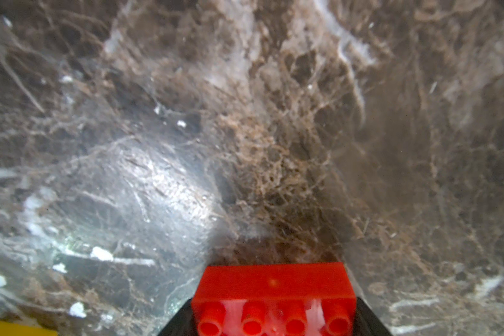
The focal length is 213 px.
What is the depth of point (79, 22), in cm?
6.7
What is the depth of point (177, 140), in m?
0.08
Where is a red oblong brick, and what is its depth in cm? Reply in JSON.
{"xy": [276, 295], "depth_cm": 7.9}
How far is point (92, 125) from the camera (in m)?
0.08
